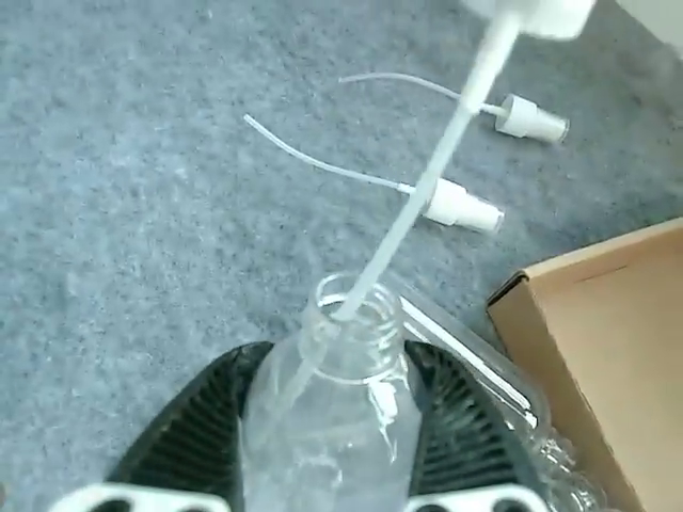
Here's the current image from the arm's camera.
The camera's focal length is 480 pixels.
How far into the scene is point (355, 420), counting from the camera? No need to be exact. approximately 12 centimeters
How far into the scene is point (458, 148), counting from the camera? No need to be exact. approximately 30 centimeters
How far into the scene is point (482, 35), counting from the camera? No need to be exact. approximately 35 centimeters
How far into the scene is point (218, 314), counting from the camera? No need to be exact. approximately 22 centimeters
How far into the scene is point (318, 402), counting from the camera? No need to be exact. approximately 11 centimeters
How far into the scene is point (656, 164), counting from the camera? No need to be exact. approximately 32 centimeters
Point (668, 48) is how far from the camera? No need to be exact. approximately 39 centimeters
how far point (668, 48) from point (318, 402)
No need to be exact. approximately 43 centimeters
